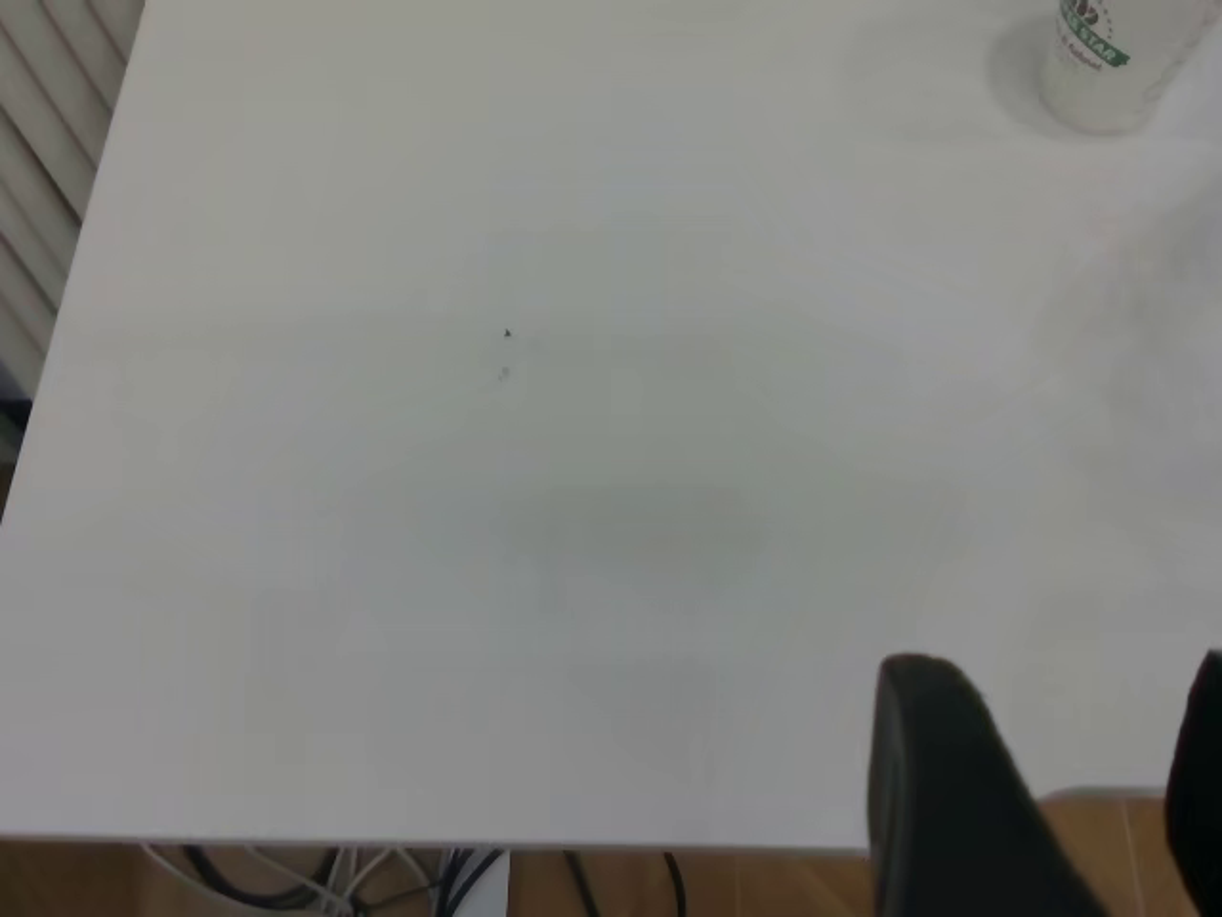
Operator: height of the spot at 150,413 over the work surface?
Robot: 0.0 cm
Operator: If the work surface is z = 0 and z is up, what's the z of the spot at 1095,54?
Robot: 5.0 cm
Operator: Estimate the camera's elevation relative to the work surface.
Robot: 48.0 cm
